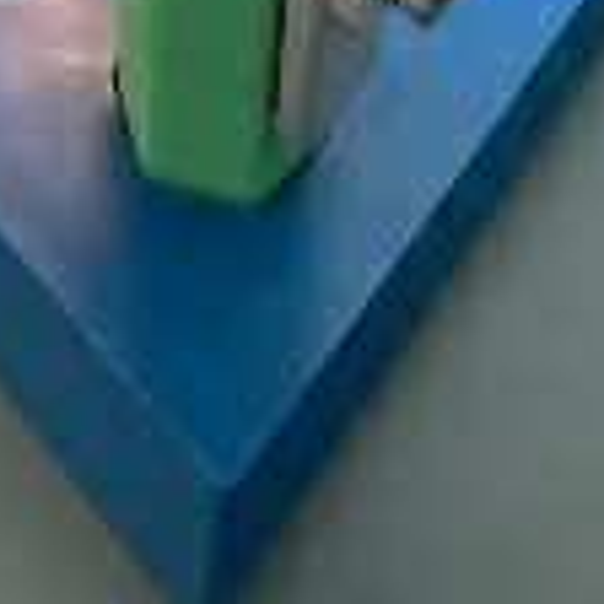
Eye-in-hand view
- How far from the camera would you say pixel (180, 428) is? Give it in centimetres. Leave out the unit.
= 12.7
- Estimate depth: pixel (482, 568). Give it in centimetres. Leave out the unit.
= 18.3
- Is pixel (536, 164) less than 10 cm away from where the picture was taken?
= No.
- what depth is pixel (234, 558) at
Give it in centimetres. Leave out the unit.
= 15.0
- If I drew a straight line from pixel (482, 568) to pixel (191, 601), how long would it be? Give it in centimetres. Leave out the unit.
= 6.3
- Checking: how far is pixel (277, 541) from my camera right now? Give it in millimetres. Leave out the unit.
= 177
